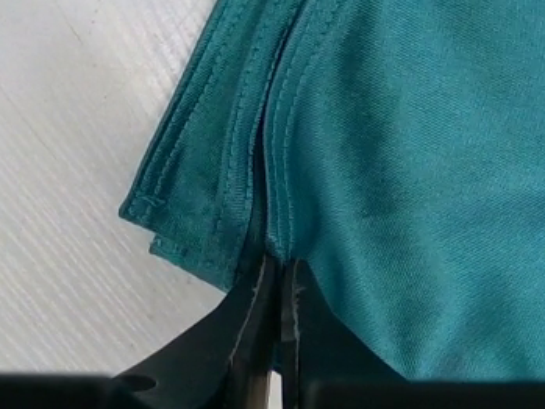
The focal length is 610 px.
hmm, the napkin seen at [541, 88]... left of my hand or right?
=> right
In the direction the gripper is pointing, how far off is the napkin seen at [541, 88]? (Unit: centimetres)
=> 3.9 cm
